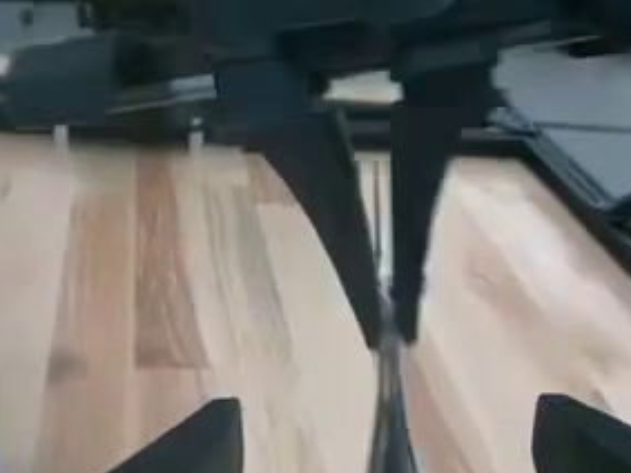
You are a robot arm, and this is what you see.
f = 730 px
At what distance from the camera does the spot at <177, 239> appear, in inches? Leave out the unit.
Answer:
19.3
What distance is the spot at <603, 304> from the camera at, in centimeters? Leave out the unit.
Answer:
50.0
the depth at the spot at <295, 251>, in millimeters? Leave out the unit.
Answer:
498
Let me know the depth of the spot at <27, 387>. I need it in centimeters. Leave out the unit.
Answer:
35.3
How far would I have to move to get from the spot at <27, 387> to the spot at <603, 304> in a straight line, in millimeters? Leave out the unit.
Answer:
374
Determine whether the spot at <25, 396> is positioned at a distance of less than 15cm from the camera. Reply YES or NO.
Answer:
NO.
